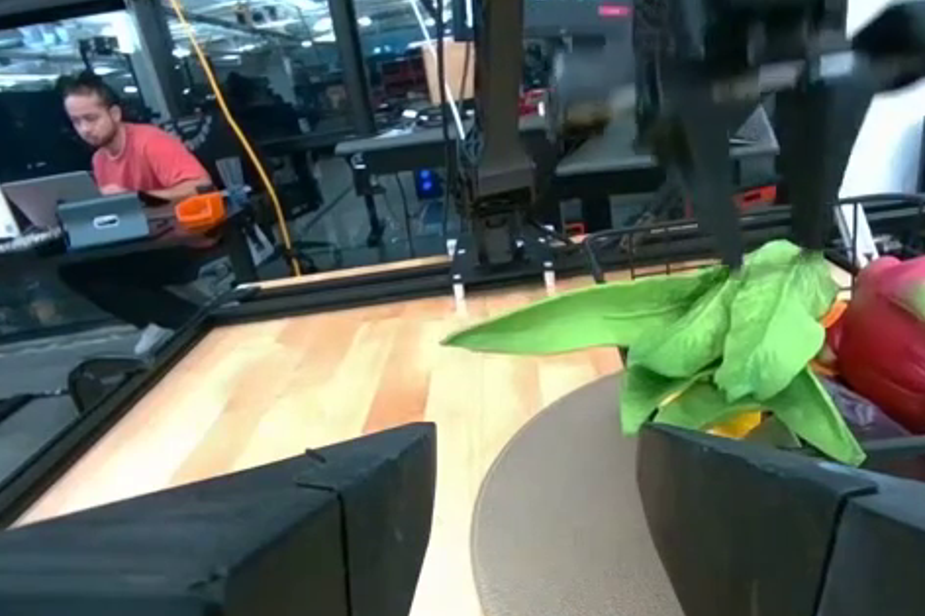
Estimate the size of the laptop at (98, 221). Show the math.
Physical size ≈ 25.1 cm
Edges: (63, 227), (145, 214)
Size in pixels = √((145 − 63)² + (227 − 214)²) = 83 px
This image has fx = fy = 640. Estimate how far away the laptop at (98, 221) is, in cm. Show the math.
Distance from the camera = focal length × physical size / size in pixels = 640 × 25.1 / 83 = 193.5 cm
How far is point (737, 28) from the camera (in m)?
0.271
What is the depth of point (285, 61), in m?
2.996
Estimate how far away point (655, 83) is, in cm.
27.5
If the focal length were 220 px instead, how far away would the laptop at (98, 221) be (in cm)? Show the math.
Distance from the camera = focal length × physical size / size in pixels = 220 × 25.1 / 83 = 66.5 cm
